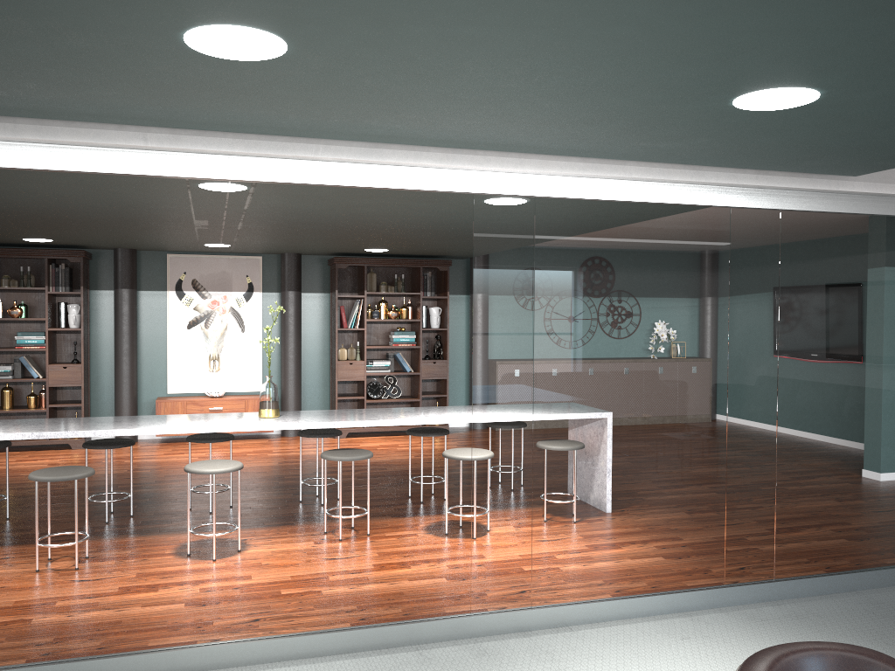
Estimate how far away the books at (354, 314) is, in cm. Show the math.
Endpoints: (358, 299), (352, 328)
Physical size ≈ 33.1 cm
Apparent size = √((358 - 352)² + (328 - 299)²) = 30 px
Focal length ≈ 780 px
Distance from the camera = focal length · physical size / apparent size = 780 · 33.1 / 30 = 860.6 cm
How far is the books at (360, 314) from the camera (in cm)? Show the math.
Endpoints: (362, 299), (357, 329)
Physical size ≈ 33.4 cm
Apparent size = √((362 - 357)² + (329 - 299)²) = 30 px
Distance from the camera = focal length · physical size / apparent size = 780 · 33.4 / 30 = 868.4 cm
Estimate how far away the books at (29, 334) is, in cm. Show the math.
Endpoints: (17, 334), (44, 334)
Physical size ≈ 27.6 cm
Apparent size = 44 - 17 = 27 px
Distance from the camera = focal length · physical size / apparent size = 780 · 27.6 / 27 = 797.3 cm
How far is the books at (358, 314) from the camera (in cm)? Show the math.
Endpoints: (360, 299), (356, 329)
Physical size ≈ 33.4 cm
Apparent size = √((360 - 356)² + (329 - 299)²) = 30 px
Distance from the camera = focal length · physical size / apparent size = 780 · 33.4 / 30 = 868.4 cm
